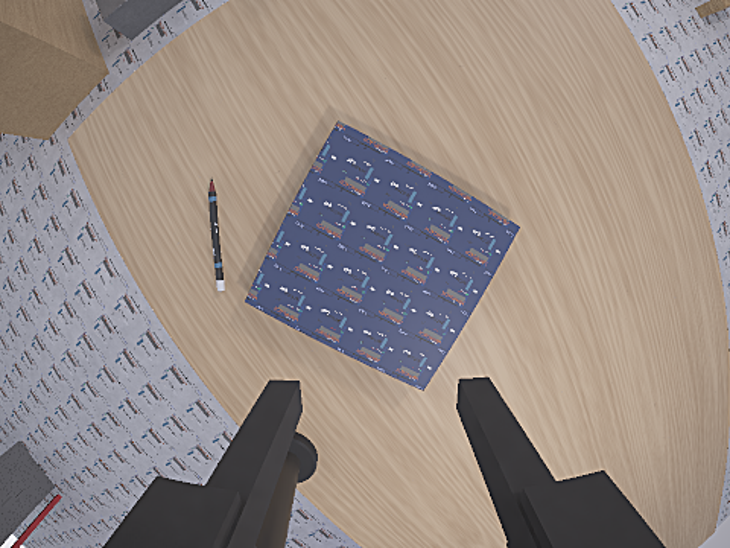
the pen left or right of hand - Left
vertical error from the gripper's centerline to the box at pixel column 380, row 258, wrist view - Up by 1 inch
pre-approach gripper alignment for the spot at pixel column 274, row 250 - Left by 4 inches and up by 1 inch
axial distance tip to the box - 10 inches
finger alignment to the spot at pixel column 361, row 89 - Left by 1 inch and up by 9 inches
